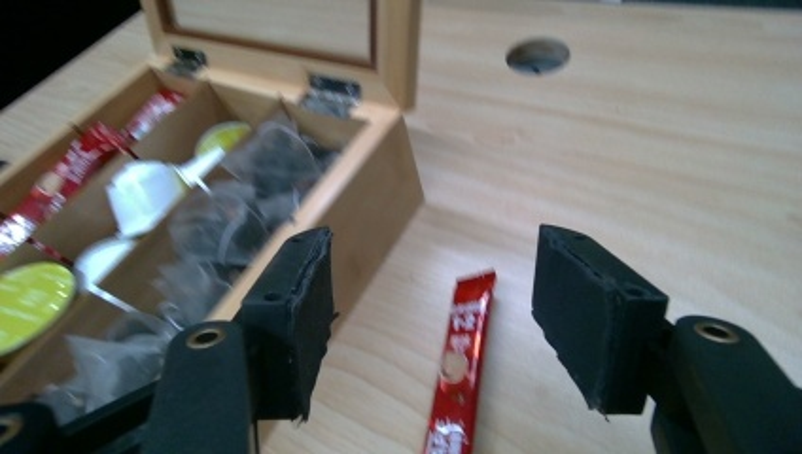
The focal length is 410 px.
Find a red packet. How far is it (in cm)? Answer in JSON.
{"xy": [453, 420], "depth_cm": 18.1}
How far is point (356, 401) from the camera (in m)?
0.205
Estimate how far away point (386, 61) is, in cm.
20.7
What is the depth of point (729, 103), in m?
0.264
